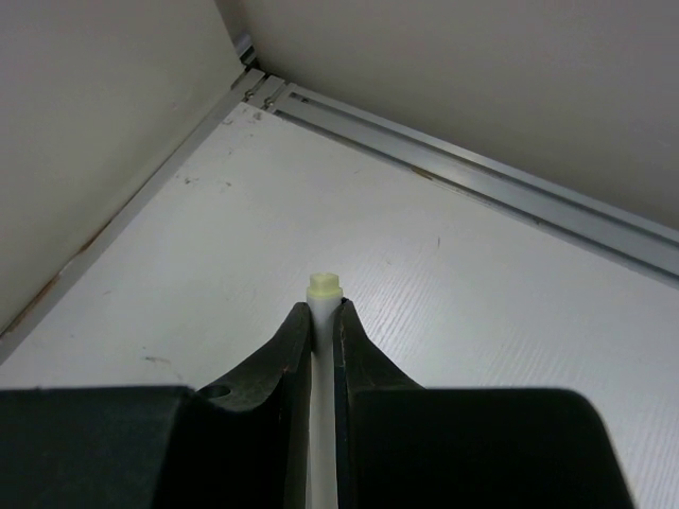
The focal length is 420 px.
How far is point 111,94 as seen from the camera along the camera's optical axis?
37.7cm

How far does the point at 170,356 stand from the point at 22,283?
0.171 m

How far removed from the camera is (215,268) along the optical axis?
0.372m

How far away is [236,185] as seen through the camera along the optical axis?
1.347ft

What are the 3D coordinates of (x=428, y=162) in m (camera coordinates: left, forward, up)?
(-0.084, 0.410, 0.093)

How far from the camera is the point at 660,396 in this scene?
280 millimetres

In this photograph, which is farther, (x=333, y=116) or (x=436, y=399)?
(x=333, y=116)

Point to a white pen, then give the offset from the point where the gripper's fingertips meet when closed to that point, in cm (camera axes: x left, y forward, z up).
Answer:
(324, 283), offset (0.0, -1.2, 1.1)

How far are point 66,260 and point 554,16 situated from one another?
1.529ft

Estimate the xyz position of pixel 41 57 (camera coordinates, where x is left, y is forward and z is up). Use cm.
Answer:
(23.1, 32.0, 15.4)

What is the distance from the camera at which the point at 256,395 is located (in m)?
0.071

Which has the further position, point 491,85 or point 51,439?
point 491,85

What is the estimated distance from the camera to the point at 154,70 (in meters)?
0.401

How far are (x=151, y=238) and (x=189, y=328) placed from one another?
0.106 meters

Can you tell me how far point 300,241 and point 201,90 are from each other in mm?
223

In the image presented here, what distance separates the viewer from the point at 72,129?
1.187ft

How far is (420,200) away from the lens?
373mm

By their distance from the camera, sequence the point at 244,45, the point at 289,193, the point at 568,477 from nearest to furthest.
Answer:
the point at 568,477
the point at 289,193
the point at 244,45
